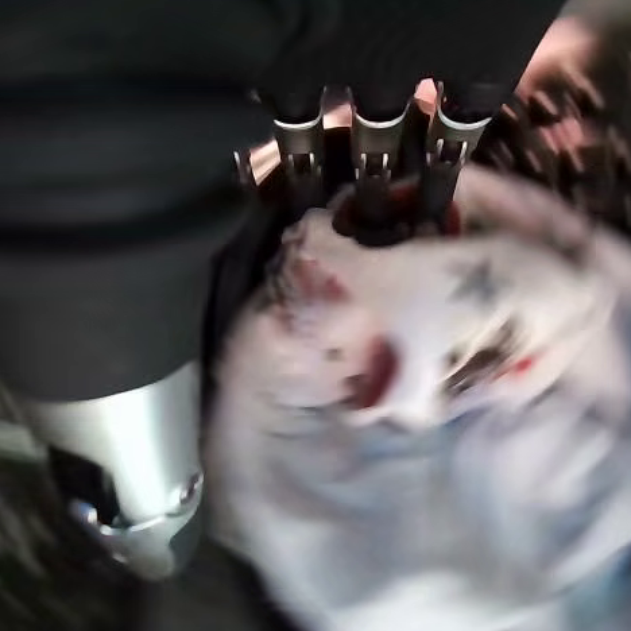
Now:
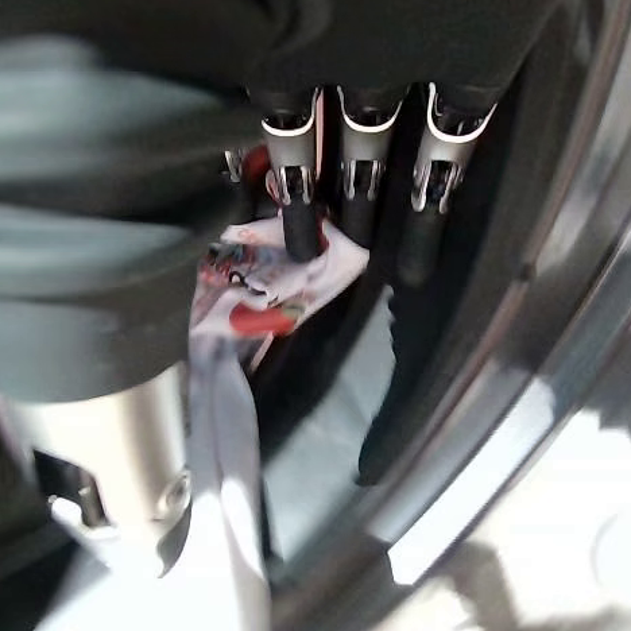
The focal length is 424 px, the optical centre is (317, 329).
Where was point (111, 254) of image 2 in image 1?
moved
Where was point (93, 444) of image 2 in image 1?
on the gripper
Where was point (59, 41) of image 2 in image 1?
moved
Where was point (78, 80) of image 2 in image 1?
moved
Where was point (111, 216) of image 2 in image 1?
on the gripper
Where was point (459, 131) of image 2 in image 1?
on the gripper
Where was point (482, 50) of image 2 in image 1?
on the gripper
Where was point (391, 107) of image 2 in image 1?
on the gripper
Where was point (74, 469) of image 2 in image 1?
on the gripper
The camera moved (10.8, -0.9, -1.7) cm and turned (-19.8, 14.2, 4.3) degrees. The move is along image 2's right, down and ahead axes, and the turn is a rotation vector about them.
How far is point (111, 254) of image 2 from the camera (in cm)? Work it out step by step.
Match in image 1: it moved, so can't triangulate
Depth by eye: about 5.1 cm
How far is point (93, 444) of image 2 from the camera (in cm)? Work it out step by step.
Match in image 1: it moves with the camera, so can't triangulate
Depth by eye: about 6.7 cm
